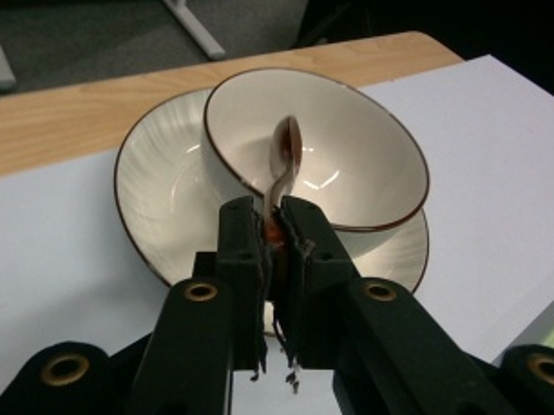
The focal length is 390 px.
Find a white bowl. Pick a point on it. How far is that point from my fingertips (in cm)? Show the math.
Where the fingertips would meet: at (265, 240), depth ≈ 11.2 cm
White bowl: at (364, 176), depth ≈ 22.0 cm
Ahead = object depth − fingertip depth = 22.0 − 11.2 = 10.8 cm
Right of the fingertips ≈ 6.6 cm
Down from the fingertips ≈ -2.9 cm
Total distance = √(ahead² + right² + down²) = √(10.8² + 6.6² + (-2.9)²) = 13.0 cm
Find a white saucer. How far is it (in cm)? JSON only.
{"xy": [167, 203], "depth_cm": 22.6}
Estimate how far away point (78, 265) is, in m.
0.20
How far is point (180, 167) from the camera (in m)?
0.24
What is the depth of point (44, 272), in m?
0.20
